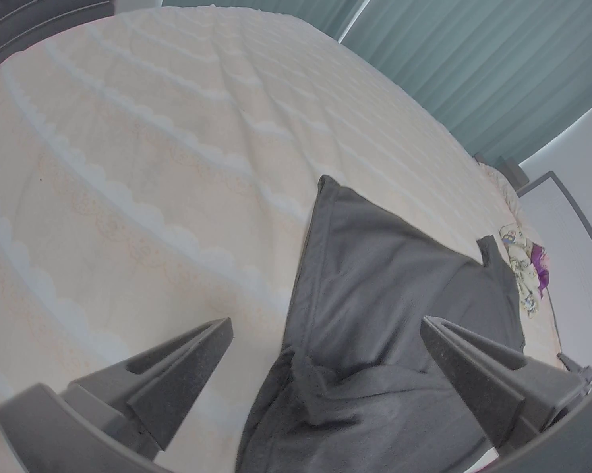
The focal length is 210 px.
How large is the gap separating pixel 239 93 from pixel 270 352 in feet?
0.892

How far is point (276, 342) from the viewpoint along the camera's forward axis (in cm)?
12.6

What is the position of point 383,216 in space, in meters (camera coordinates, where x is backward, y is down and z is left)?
(-0.208, -0.021, -0.094)

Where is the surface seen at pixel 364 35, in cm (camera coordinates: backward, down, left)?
(-91.3, -129.7, -40.0)

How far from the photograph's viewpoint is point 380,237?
19.7 cm

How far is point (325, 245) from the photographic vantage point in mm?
162

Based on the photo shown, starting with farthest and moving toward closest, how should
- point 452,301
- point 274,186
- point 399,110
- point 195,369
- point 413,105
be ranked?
point 413,105 > point 399,110 > point 452,301 > point 274,186 > point 195,369

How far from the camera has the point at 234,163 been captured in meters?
0.171

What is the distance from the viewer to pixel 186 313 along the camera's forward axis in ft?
0.371

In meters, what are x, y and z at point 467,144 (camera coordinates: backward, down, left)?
(-1.239, -0.755, -1.393)

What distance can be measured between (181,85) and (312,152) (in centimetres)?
17.5

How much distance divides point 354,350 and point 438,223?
28.0 centimetres

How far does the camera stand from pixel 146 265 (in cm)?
11.3

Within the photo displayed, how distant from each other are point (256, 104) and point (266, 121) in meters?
0.032

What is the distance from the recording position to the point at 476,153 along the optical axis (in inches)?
50.07

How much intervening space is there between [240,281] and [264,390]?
0.069 meters

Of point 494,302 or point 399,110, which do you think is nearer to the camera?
point 494,302

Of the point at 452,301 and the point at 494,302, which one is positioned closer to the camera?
the point at 452,301

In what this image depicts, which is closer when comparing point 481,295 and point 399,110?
point 481,295

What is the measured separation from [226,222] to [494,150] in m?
2.145

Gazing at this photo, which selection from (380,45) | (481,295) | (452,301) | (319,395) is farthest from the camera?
(380,45)

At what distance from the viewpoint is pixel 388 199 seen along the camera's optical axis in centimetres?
25.8

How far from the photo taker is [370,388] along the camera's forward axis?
0.122m
